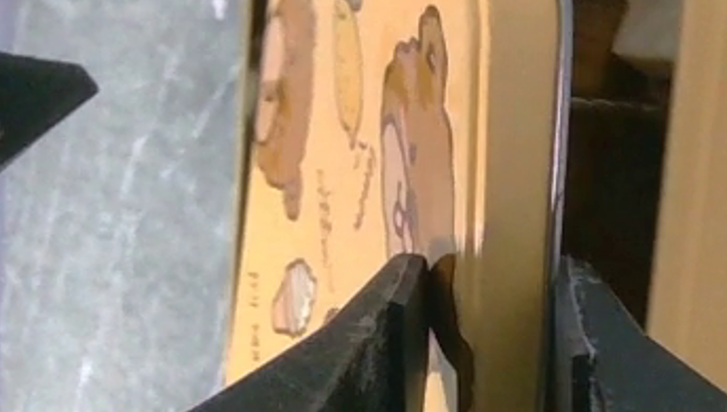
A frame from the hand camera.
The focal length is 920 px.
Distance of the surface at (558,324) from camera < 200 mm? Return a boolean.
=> True
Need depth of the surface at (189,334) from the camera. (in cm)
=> About 50.5 cm.
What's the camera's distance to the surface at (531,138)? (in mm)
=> About 129 mm.
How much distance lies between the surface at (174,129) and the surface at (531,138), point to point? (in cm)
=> About 39.7 cm.
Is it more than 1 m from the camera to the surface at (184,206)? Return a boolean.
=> False
